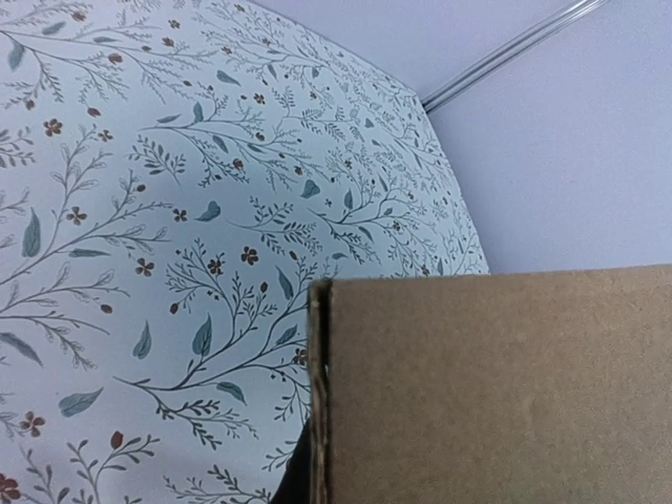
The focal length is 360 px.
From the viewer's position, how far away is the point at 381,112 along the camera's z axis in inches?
23.65

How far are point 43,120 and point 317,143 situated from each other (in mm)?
307

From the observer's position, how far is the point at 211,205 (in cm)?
29.1

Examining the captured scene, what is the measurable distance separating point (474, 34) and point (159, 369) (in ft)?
2.65

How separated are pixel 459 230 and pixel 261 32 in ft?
1.56

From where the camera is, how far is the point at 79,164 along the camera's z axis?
0.712 ft

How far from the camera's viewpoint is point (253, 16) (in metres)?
0.45

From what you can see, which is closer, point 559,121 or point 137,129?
point 137,129

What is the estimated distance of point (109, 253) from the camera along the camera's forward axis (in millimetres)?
215

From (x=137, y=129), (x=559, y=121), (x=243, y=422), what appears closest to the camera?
(x=243, y=422)

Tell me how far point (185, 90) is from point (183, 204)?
132 mm

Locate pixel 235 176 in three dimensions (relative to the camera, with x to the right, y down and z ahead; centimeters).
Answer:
(-9.0, -6.5, 32.1)

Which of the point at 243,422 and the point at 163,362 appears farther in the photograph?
the point at 243,422

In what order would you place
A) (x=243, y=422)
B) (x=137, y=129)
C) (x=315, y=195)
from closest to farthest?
(x=243, y=422) → (x=137, y=129) → (x=315, y=195)

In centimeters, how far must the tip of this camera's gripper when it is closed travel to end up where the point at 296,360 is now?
20.4

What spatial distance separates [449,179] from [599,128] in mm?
344

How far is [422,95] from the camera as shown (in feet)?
2.67

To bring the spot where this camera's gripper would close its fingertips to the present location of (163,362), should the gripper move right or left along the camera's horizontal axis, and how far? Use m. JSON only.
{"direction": "left", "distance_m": 0.114}

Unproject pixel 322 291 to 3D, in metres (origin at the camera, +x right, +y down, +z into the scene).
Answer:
(-0.002, 0.008, 0.060)

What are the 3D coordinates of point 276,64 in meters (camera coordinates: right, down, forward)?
(-0.076, -0.247, 0.440)

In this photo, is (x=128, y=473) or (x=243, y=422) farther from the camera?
(x=243, y=422)

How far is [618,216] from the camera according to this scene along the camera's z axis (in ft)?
1.74

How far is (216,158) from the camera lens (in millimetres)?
313

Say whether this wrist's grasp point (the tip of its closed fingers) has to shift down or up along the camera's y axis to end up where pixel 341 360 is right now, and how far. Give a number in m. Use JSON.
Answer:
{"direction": "up", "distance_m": 0.035}

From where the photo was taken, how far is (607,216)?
1.799ft

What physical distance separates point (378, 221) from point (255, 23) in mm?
340

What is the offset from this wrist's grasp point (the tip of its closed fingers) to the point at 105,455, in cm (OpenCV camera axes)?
(-13.8, 7.4, 6.9)
